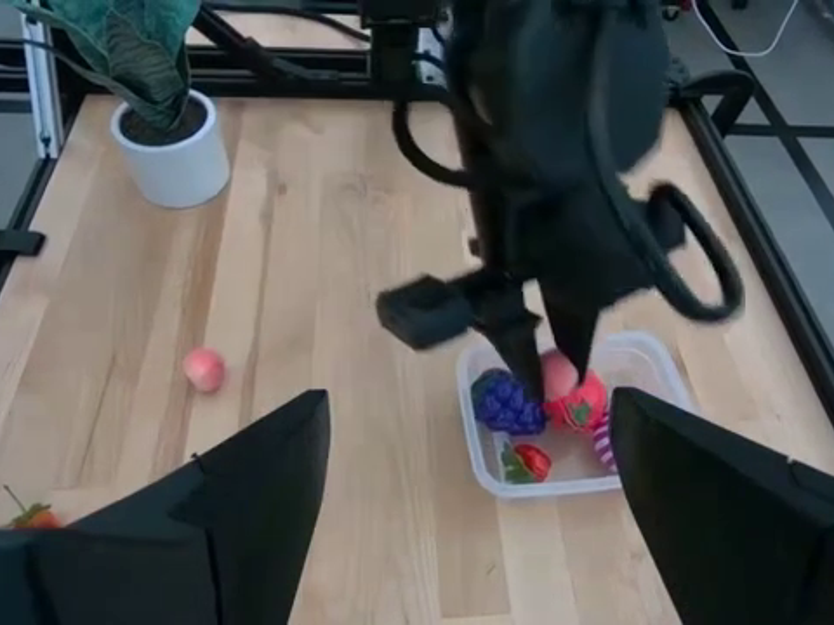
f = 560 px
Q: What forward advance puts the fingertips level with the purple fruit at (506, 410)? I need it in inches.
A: Roughly 10.8 inches.
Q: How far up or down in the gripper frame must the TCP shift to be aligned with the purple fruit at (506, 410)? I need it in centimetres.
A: 16.1 centimetres down.
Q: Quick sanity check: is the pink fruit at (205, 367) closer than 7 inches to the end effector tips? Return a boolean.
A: False
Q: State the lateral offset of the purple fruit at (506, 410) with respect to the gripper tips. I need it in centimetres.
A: 5.8 centimetres right.
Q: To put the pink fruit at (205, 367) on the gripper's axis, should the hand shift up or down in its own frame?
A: Down.
